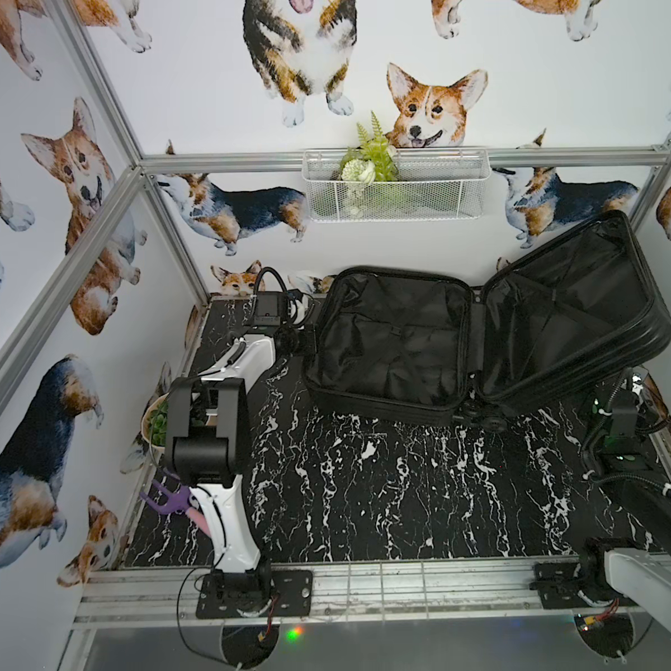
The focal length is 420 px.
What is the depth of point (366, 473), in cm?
89.8
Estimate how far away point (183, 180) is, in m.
0.991
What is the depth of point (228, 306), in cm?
122.2
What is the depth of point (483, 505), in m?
0.851
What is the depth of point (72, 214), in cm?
74.6
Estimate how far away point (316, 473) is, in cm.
89.9
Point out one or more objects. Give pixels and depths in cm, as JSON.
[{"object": "white wire mesh basket", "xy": [335, 193], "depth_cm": 87.6}]
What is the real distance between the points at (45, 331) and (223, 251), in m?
0.567
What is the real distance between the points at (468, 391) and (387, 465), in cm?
23.8
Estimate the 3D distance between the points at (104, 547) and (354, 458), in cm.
51.6
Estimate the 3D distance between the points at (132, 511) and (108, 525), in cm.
6.3
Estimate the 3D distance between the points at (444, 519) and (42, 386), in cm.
74.4
